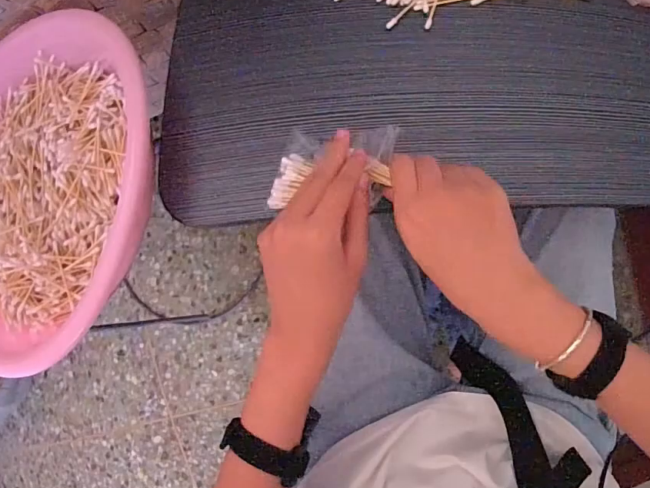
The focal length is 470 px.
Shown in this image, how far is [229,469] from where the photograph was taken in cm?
31.8

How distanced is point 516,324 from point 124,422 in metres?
0.883

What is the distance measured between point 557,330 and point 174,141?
335 millimetres

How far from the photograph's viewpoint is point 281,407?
0.311 meters

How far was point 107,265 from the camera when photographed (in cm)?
34.4

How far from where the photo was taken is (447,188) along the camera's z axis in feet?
0.969

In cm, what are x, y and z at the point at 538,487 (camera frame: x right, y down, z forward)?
(16.3, 19.5, 31.1)

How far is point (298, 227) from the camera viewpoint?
0.977 feet

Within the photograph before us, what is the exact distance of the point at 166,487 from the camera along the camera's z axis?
0.854 metres

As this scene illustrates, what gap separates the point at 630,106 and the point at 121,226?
428 millimetres

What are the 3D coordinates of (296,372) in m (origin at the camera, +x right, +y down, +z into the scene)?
(-0.021, 0.085, 0.309)

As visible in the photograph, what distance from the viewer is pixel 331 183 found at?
0.310 m

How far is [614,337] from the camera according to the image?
0.833 ft

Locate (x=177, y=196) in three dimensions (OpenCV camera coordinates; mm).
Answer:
(-125, -41, 383)

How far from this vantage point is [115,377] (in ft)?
2.944

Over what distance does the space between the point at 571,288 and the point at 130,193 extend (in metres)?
0.400
